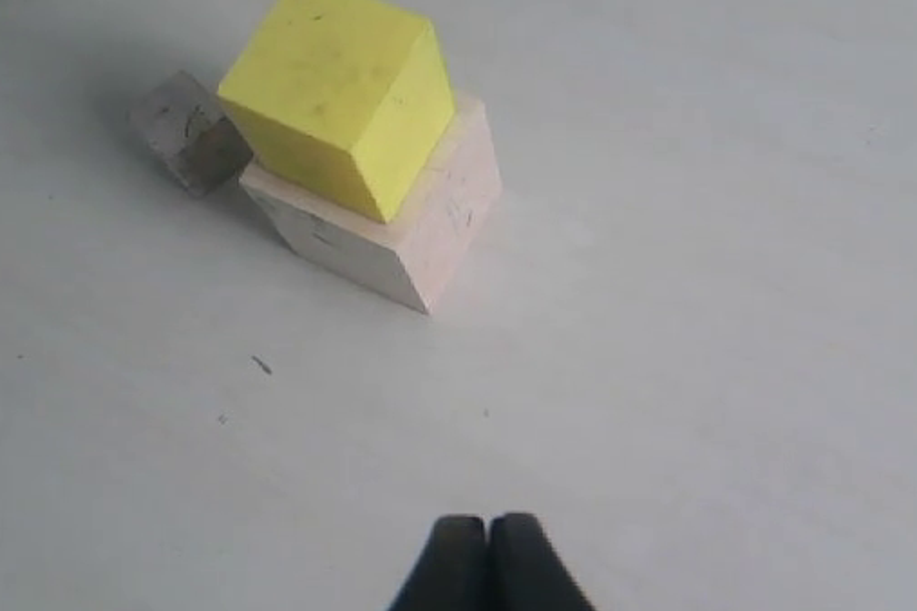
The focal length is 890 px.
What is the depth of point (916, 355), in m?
0.397
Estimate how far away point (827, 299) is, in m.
0.411
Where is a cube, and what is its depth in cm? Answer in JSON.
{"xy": [340, 98], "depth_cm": 32.0}
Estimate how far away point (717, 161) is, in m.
0.443
